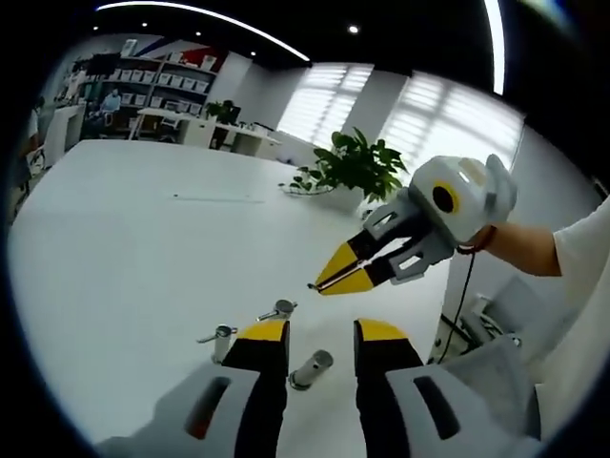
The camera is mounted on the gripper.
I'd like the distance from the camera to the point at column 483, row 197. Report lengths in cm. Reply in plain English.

From the viewpoint of this photo, the point at column 483, row 197 is 10.5 centimetres away.

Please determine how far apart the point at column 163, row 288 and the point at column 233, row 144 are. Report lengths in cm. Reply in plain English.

The point at column 233, row 144 lies at a distance from the point at column 163, row 288 of about 405.2 centimetres.

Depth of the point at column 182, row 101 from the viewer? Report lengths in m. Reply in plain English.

The camera sees the point at column 182, row 101 at a depth of 3.074 metres.

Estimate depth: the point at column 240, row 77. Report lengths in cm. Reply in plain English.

The camera is separated from the point at column 240, row 77 by 366.7 centimetres.

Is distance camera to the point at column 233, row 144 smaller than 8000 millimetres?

yes

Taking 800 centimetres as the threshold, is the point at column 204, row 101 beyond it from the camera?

no

